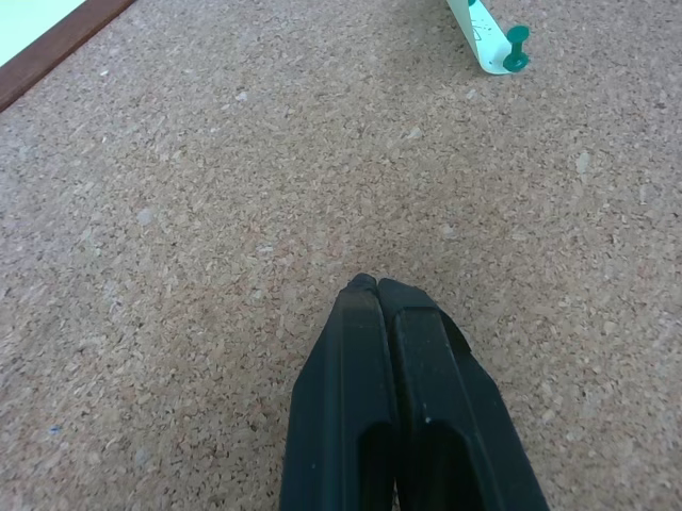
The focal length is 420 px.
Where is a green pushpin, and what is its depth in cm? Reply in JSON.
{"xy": [515, 46], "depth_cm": 13.6}
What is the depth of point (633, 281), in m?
0.10
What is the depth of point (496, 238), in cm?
11.1
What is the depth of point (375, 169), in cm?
12.5
